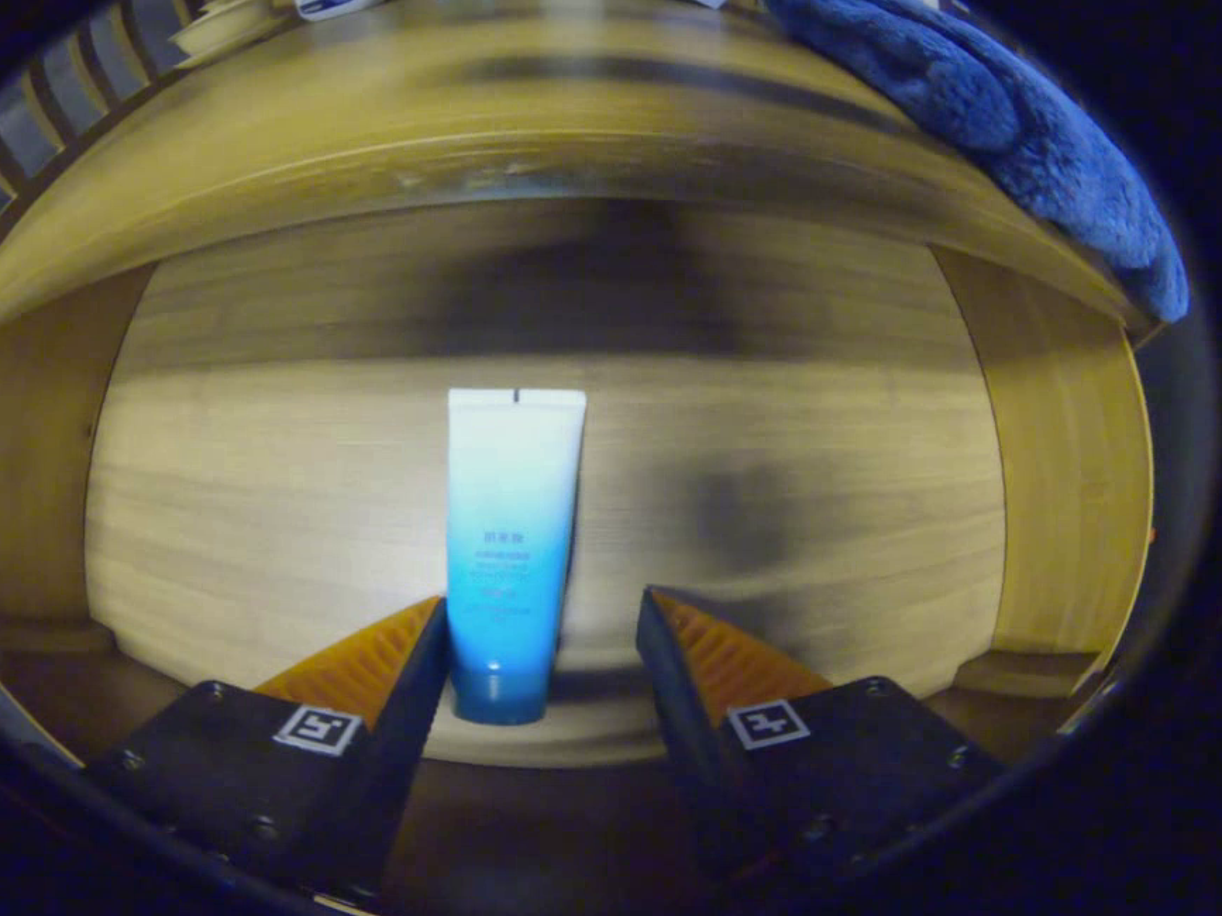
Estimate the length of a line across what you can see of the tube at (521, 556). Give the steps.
Real span ≈ 3.6 cm
Edges: (446, 555), (570, 558)
Span in pixels = √((570 − 446)² + (558 − 555)²) = 124 px
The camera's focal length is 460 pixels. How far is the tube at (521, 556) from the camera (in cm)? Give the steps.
Distance from the camera = focal length × real span / span in pixels = 460 × 3.6 / 124 = 13.4 cm
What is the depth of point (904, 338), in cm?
17.2
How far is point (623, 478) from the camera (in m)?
0.157
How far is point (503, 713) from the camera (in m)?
0.120
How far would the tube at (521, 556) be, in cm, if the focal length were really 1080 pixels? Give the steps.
Distance from the camera = focal length × real span / span in pixels = 1080 × 3.6 / 124 = 31.4 cm
